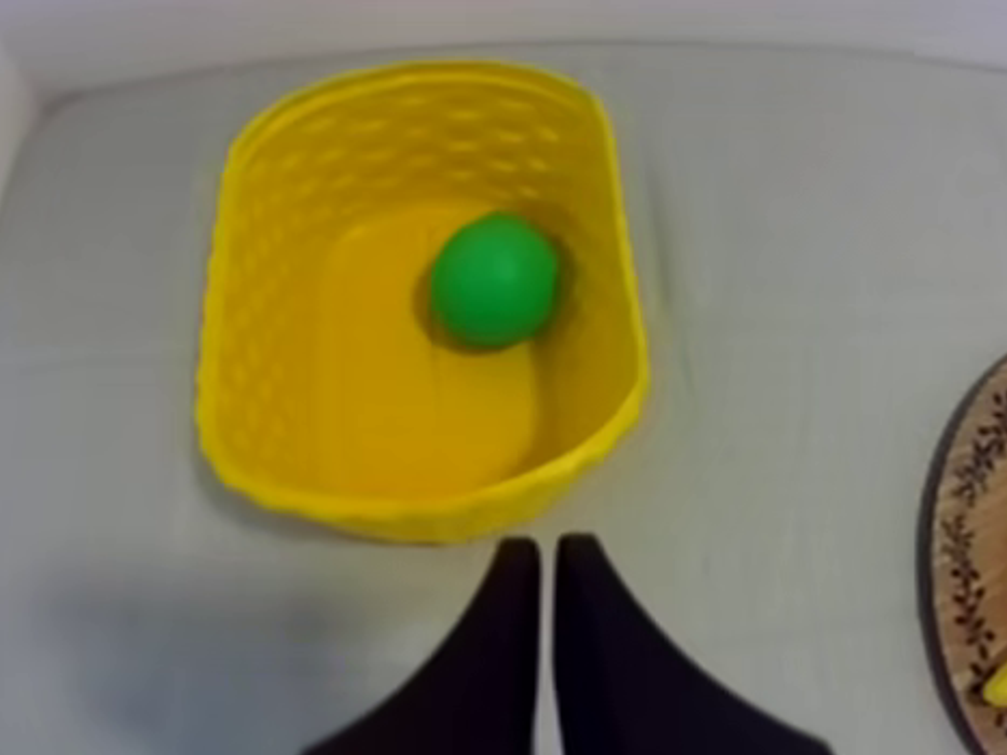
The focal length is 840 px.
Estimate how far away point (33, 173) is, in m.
0.539
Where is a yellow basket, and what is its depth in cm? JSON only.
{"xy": [387, 432], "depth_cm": 44.6}
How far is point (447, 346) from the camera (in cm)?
46.4
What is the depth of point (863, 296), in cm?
48.3
